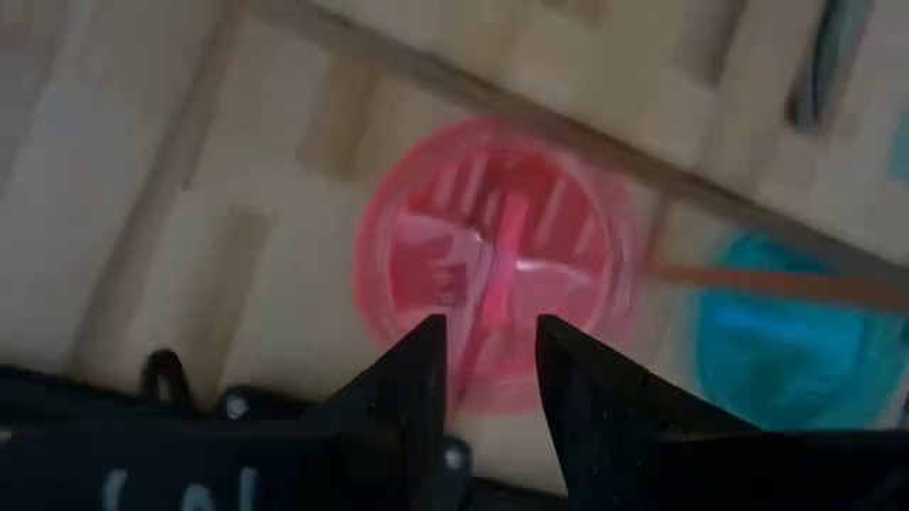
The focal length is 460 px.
Q: How far ahead along the tool axis is the red plate at (489, 277) from the TCP in inches? A rough figure will do. Leave out the unit.
A: 5
Q: Is the red plate at (489, 277) within 0.67 inches of the gripper's line of approach? (yes/no)
A: no
